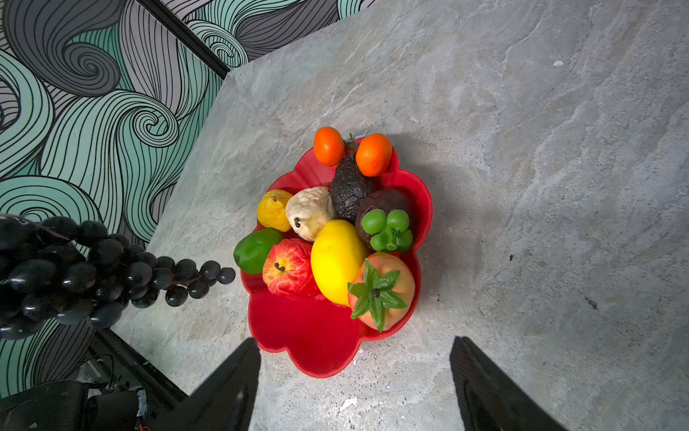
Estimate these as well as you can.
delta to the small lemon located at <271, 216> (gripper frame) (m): 0.11 to the left, 0.06 down, 0.22 forward
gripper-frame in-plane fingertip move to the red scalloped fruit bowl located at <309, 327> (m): 0.05 to the left, 0.15 down
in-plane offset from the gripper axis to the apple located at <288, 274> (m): 0.07 to the left, 0.09 down
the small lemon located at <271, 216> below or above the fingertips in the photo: above
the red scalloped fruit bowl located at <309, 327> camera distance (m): 0.28
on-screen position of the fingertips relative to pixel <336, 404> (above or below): above
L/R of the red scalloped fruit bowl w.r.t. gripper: left
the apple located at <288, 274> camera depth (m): 0.27
